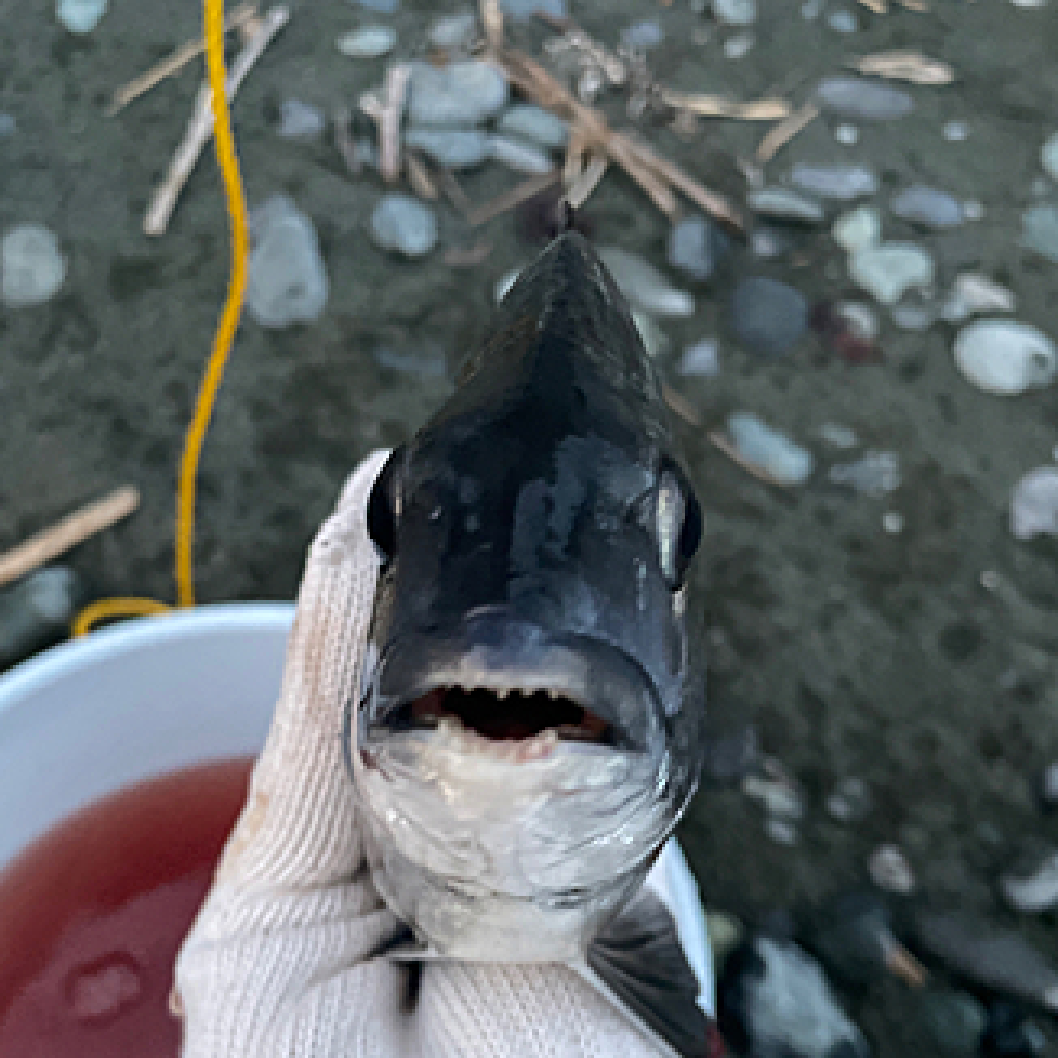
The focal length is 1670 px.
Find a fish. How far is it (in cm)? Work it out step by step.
Pixel: (537, 657)
Endpoints: (537, 955), (569, 228)
Apparent size = √((569 − 537)² + (955 − 228)²) = 728 px
Physical size ≈ 12.3 cm
Distance = focal length × physical size ÷ apparent size = 1670 × 12.3 ÷ 728 = 28.2 cm
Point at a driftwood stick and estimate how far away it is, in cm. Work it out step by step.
Pixel: (206, 124)
Endpoints: (144, 232), (280, 8)
Apparent size = √((280 − 144)² + (232 − 8)²) = 262 px
Physical size ≈ 9.9 cm
Distance = focal length × physical size ÷ apparent size = 1670 × 9.9 ÷ 262 = 63.1 cm
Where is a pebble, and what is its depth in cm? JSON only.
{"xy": [991, 959], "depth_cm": 49.8}
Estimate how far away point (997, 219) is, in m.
0.662
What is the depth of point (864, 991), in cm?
49.5
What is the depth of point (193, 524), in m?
0.555
